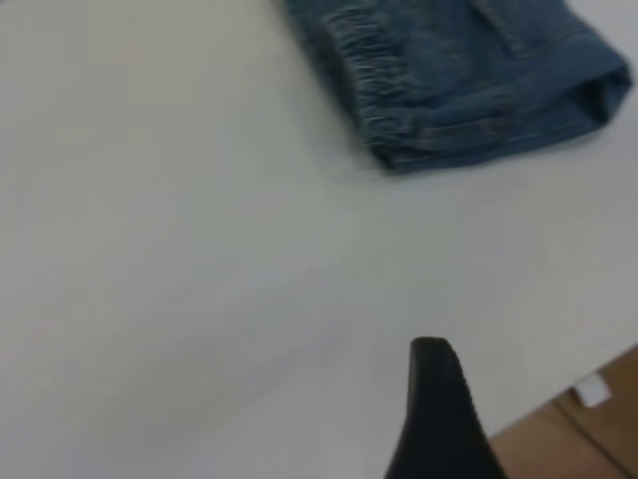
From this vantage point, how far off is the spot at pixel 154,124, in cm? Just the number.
53.5
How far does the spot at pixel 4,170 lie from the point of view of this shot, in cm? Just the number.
50.6
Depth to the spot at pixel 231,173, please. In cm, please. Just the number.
51.3
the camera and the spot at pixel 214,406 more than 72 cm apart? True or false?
false
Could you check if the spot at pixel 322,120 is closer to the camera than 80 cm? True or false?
true
